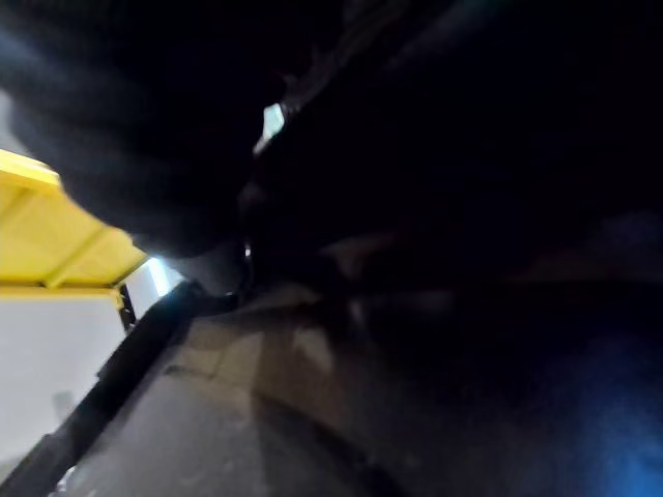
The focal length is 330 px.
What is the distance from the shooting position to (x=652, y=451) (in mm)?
111
